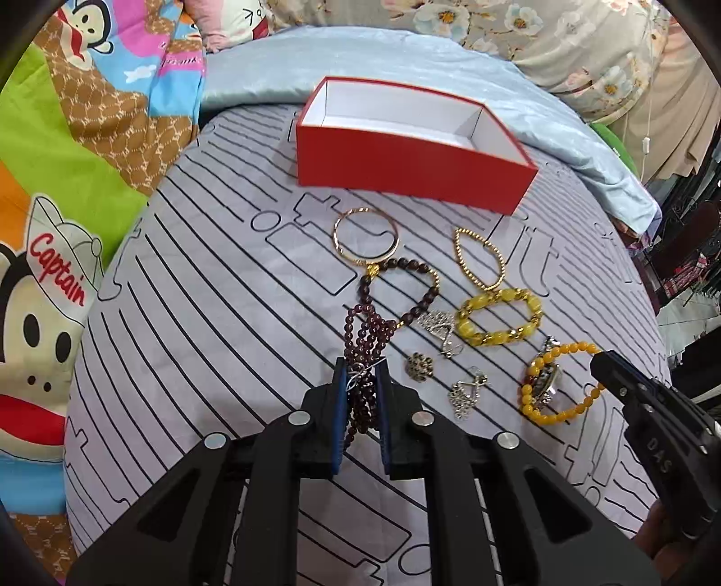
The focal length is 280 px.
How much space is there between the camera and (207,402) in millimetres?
144

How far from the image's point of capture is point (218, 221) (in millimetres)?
214

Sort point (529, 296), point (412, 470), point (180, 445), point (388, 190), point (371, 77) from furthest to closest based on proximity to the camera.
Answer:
point (371, 77)
point (388, 190)
point (529, 296)
point (180, 445)
point (412, 470)

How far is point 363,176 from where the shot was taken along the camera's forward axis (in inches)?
9.37

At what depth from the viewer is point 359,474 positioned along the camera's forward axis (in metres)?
0.135

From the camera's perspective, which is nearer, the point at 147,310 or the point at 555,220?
the point at 147,310

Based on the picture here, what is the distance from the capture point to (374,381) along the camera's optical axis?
0.113 m

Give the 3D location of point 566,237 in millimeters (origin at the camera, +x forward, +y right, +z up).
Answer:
(263, 248, 67)

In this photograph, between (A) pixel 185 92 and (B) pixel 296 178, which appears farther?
(A) pixel 185 92

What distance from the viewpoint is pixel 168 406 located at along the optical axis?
13.7cm

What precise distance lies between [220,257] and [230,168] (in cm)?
12.5

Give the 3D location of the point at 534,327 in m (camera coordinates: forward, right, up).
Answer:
(0.194, 0.142, -0.029)

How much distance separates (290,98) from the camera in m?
0.334

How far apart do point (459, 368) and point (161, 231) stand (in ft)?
0.901

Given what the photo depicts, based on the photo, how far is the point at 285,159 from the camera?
26.9 centimetres

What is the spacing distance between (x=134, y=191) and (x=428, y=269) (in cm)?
37.4

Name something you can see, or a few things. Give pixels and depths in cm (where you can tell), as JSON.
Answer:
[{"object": "round brooch", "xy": [420, 365], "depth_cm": 16.5}, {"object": "open red box", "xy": [414, 155], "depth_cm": 21.5}, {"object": "dark red bead strand", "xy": [367, 331]}, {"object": "dark bead bracelet", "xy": [406, 288]}, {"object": "gold bangle", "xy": [366, 236]}, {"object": "gold bead chain", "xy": [480, 259]}]

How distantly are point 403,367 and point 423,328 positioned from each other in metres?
0.032
